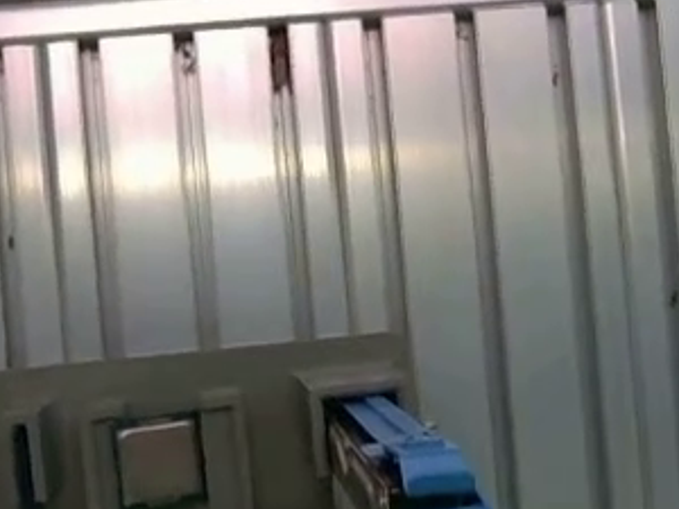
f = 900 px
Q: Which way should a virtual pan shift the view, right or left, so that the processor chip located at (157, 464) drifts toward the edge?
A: Right.
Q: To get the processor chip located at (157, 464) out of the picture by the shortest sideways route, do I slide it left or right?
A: Left.
